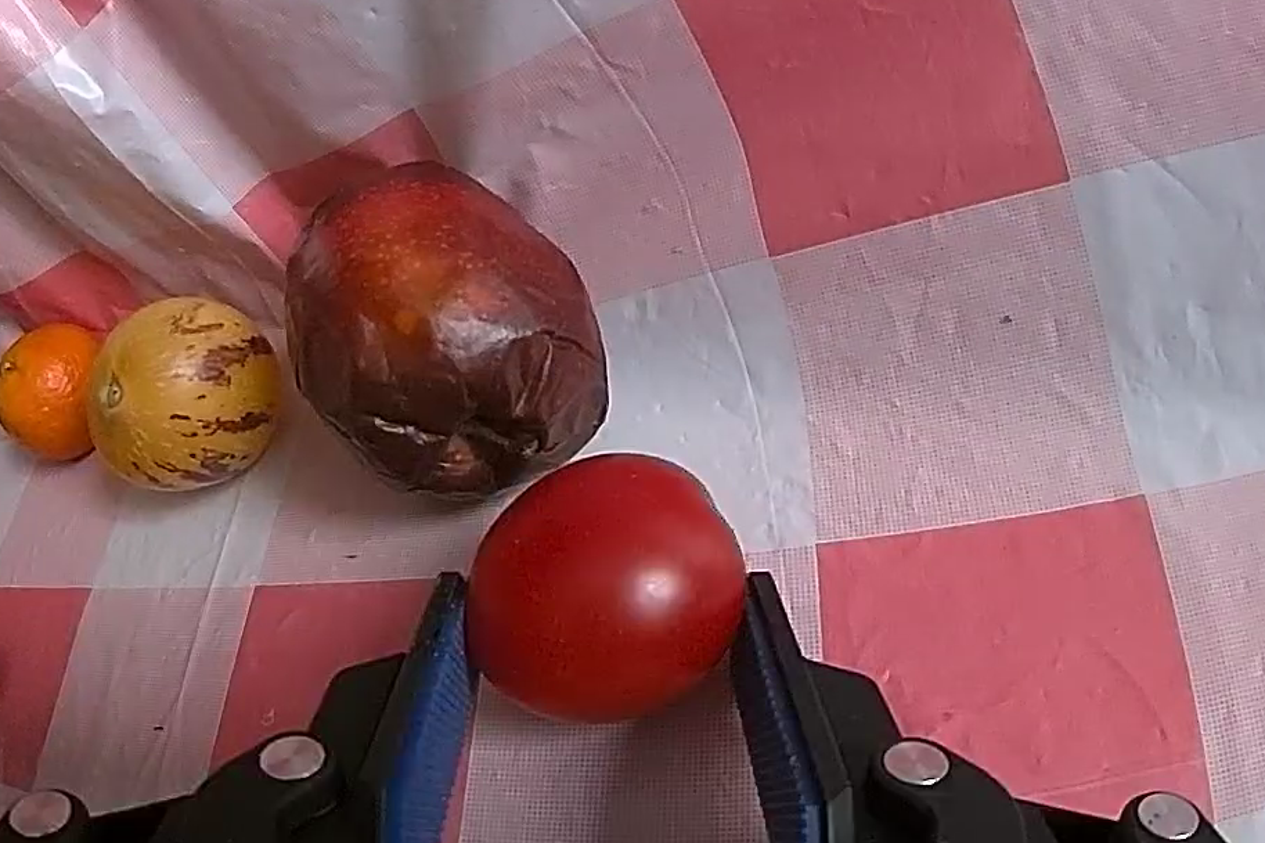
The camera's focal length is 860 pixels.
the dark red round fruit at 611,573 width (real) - 4 cm
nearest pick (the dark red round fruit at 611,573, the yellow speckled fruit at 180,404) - the dark red round fruit
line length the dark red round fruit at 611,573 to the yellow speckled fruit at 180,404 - 11 cm
